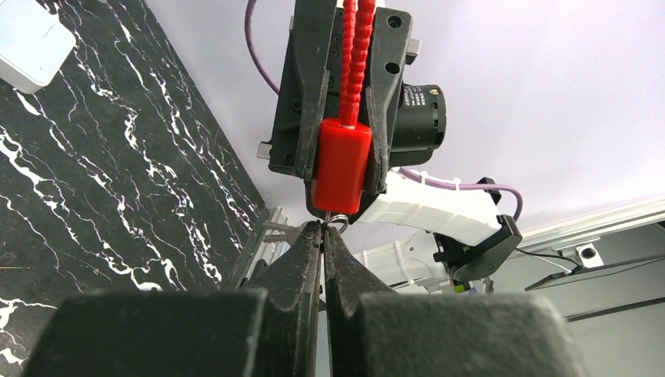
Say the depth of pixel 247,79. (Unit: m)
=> 0.700 m, roughly.
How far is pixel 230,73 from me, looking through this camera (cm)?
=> Depth: 69.7 cm.
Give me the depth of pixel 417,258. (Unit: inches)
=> Around 20.4 in.
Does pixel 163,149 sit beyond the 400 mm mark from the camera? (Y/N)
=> Y
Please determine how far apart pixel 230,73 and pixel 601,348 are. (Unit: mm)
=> Estimated: 3341 mm.
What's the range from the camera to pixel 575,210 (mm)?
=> Somewhere near 766 mm.
